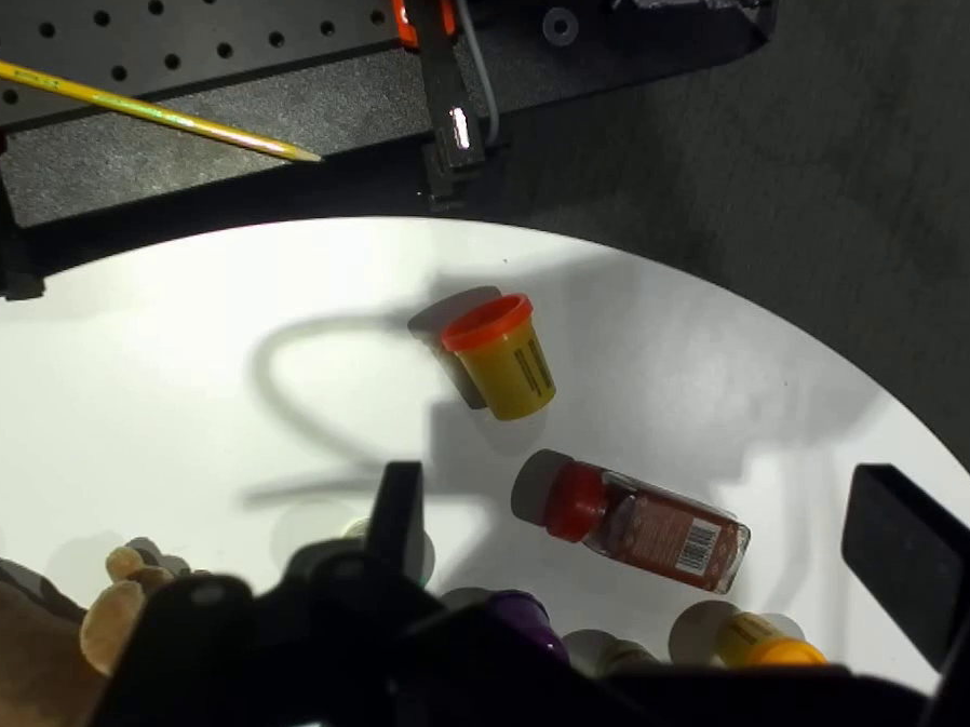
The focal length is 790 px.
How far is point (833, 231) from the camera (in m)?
1.067
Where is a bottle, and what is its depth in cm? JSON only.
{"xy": [645, 526], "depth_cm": 43.5}
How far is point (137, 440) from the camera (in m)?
0.430
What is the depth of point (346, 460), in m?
0.447
